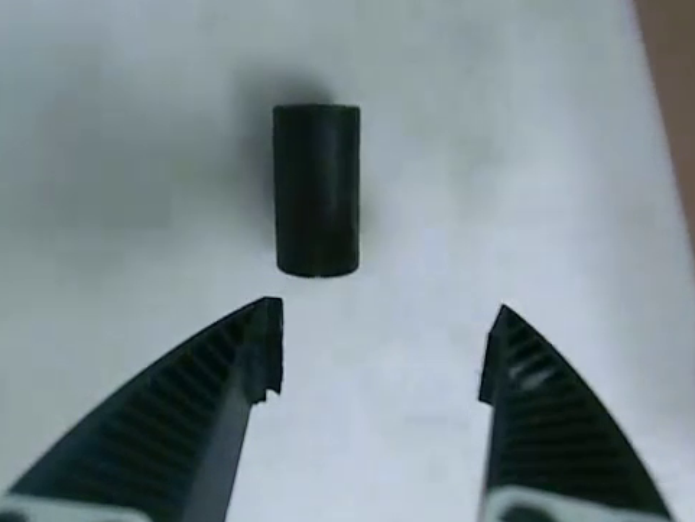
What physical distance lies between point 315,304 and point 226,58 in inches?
2.30

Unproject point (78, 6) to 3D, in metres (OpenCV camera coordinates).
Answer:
(-0.055, -0.052, 0.128)

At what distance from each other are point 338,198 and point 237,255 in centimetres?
3.1

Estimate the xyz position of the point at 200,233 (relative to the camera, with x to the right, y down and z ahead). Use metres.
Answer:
(-0.033, -0.006, 0.144)

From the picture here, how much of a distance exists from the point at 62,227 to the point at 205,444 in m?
0.070

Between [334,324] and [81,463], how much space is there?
7.4cm

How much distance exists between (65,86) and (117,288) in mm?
45

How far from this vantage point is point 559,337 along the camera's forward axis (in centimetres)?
16.2

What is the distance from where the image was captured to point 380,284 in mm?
152

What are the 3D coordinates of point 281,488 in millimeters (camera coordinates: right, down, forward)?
(-16, 56, 163)

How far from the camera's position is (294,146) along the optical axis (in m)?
0.125

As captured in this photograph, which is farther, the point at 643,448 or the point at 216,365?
the point at 643,448

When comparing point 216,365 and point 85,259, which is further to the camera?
point 85,259

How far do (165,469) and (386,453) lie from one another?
85mm

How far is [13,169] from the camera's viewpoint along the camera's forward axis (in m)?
0.135

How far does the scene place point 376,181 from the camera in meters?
0.146

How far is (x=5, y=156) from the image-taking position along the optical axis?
0.134 metres

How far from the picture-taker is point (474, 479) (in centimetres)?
17.0

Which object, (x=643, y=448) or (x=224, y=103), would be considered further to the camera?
(x=643, y=448)

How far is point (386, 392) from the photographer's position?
160 mm

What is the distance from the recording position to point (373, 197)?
14.7 cm
